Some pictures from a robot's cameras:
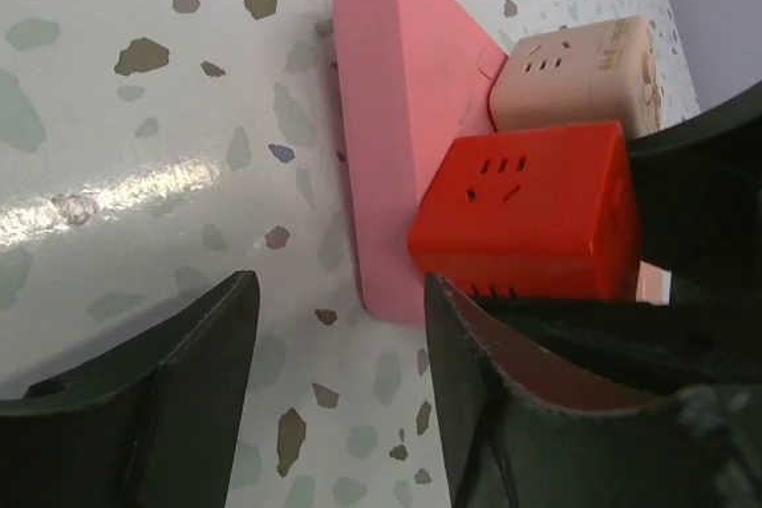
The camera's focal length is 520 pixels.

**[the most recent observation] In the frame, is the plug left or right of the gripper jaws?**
right

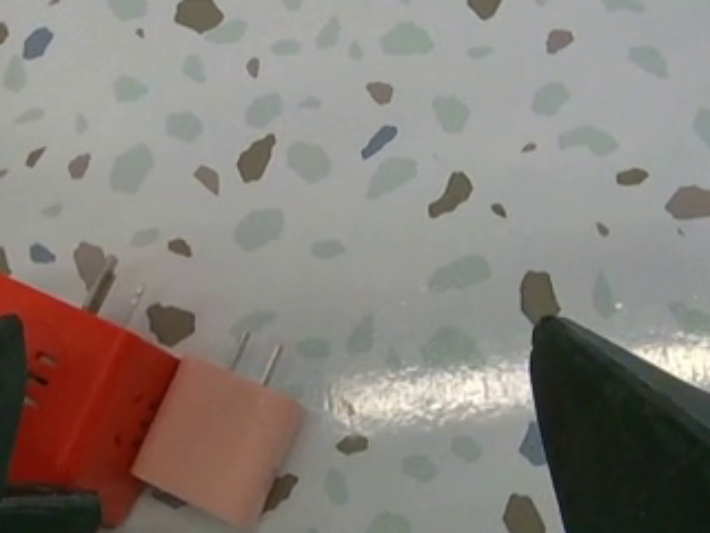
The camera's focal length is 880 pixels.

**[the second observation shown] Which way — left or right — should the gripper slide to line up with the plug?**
left

